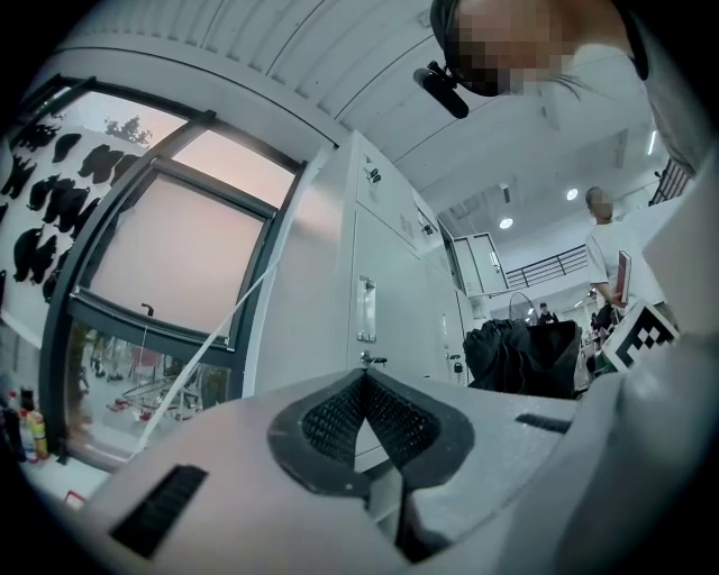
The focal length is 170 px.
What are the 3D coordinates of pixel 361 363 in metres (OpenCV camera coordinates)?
(0.000, 0.111, 0.227)

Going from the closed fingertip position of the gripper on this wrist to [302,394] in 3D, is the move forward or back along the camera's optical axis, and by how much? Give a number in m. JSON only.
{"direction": "back", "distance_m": 0.035}

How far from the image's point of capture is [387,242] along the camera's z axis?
14.92 inches

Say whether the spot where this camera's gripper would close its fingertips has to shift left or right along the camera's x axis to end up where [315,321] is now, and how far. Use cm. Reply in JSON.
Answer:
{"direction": "left", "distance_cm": 7.8}

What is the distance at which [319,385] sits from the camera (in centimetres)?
8.6

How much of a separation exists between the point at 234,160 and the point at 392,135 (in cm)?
139.9

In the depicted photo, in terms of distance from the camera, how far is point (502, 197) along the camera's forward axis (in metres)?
3.634

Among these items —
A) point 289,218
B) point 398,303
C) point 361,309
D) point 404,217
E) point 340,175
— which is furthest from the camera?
point 289,218

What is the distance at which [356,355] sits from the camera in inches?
8.92

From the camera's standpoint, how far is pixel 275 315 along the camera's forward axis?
0.426 metres

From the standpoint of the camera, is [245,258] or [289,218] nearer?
[245,258]

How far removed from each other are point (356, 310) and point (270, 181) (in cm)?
138.7

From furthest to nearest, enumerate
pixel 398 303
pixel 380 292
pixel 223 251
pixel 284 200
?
1. pixel 284 200
2. pixel 223 251
3. pixel 398 303
4. pixel 380 292

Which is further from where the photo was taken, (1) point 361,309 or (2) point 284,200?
(2) point 284,200

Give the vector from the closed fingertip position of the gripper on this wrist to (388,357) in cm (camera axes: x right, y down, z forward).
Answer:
(3.7, 6.9, 15.9)

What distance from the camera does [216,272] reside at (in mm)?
704

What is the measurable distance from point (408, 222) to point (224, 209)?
3.417 ft

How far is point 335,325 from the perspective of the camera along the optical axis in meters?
0.219

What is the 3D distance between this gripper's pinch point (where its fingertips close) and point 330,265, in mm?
185

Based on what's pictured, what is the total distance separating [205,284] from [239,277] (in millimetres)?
182

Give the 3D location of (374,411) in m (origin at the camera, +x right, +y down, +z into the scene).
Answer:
(0.008, 0.079, 0.091)

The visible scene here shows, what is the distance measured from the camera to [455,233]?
4819 millimetres

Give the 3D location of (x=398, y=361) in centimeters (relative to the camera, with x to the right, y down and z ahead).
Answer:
(6.6, 13.6, 28.4)

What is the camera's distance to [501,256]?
493.6 cm

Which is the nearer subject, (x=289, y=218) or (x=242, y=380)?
(x=242, y=380)

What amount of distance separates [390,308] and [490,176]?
1.970 metres

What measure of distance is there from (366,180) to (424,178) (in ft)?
5.679
